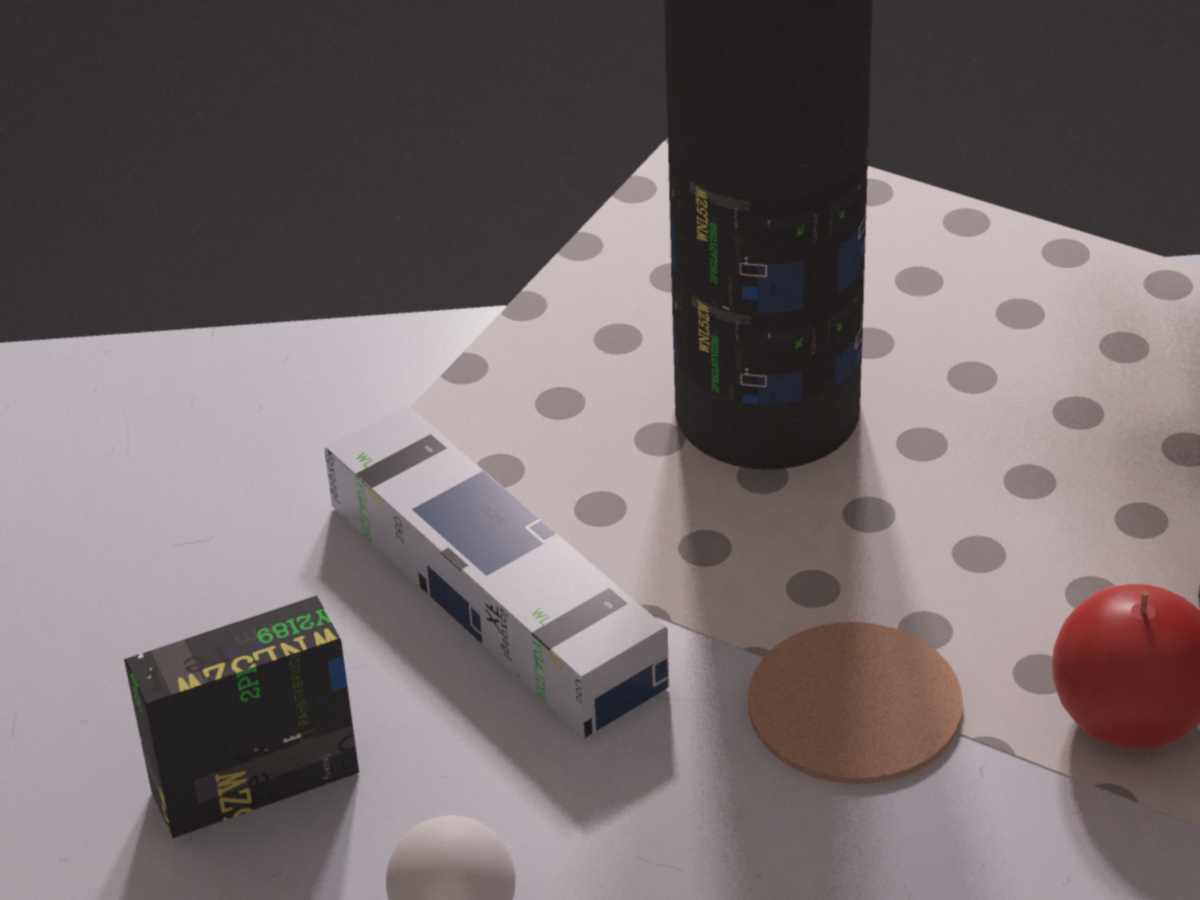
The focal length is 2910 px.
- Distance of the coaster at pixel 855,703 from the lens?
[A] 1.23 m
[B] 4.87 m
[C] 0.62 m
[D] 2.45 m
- A
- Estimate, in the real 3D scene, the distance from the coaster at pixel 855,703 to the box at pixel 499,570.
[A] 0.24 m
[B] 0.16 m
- B
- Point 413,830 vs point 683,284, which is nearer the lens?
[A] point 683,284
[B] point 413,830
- B
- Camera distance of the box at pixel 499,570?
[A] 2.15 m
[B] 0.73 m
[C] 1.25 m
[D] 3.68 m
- C
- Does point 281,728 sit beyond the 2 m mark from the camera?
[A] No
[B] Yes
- A
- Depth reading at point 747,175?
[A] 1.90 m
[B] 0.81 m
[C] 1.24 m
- C
